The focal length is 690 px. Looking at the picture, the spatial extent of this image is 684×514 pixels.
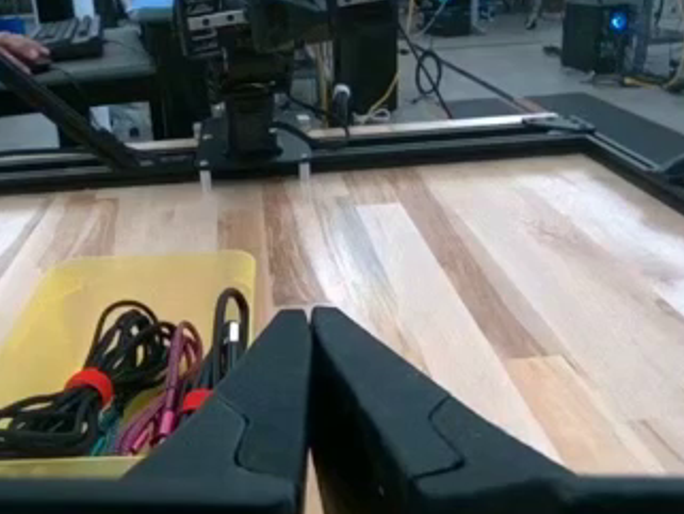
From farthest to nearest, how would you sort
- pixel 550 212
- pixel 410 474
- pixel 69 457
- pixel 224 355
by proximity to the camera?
pixel 550 212
pixel 224 355
pixel 69 457
pixel 410 474

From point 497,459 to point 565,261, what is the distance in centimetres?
53.4

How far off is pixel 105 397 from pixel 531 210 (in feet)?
1.515

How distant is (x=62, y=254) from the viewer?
1.994 ft

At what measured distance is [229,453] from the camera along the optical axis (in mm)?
64

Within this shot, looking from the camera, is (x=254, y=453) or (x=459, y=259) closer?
(x=254, y=453)

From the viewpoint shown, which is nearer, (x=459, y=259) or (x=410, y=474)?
(x=410, y=474)

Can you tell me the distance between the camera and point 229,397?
0.076 meters

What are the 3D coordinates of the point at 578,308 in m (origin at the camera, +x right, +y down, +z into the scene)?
(0.158, 0.034, 0.508)

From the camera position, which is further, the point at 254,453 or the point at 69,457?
the point at 69,457

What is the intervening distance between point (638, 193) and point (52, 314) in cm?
56.3

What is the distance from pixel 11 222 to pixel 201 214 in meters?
0.199

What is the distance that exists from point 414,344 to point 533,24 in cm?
502.2

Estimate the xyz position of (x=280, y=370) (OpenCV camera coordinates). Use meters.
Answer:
(-0.008, 0.013, 0.084)

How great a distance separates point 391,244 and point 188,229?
189mm

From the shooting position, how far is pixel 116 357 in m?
0.373

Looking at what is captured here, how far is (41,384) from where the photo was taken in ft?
1.175

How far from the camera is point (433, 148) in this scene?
82.3 centimetres

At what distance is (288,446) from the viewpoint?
0.067m

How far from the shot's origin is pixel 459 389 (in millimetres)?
420

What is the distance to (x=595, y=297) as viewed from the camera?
52.2 centimetres

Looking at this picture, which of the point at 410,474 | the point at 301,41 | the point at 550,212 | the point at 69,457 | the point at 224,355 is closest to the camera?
the point at 410,474

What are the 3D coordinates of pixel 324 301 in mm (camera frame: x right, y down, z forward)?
(-14, 32, 514)
